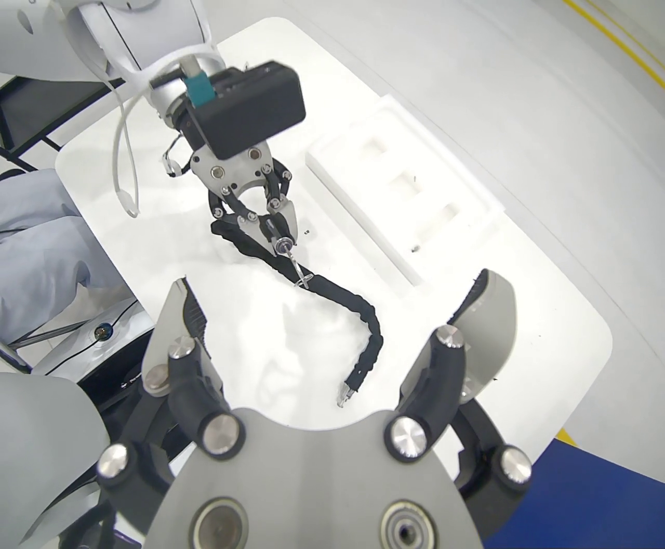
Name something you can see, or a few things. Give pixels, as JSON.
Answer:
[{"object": "cable", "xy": [358, 308]}, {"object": "key", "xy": [298, 271]}]

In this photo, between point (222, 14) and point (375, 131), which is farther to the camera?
point (222, 14)

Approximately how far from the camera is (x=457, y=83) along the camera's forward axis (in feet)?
4.216

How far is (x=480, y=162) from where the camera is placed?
3.862 ft

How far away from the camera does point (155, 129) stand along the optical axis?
1.538ft

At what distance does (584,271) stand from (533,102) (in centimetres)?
95.9

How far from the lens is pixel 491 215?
1.390 feet

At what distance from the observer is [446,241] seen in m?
0.415

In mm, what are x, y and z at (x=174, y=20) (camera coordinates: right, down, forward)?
(-128, -209, 196)

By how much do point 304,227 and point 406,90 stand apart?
4.128 ft

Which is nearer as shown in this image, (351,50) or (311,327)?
(311,327)

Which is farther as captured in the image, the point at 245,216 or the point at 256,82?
the point at 245,216

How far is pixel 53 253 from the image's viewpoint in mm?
488

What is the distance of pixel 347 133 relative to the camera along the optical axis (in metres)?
0.443

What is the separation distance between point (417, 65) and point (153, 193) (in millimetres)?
1527

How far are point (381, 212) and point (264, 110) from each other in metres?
0.298

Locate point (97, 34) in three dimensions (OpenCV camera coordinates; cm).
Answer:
(-18.1, -18.4, 17.6)

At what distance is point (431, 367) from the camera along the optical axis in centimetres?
7.4
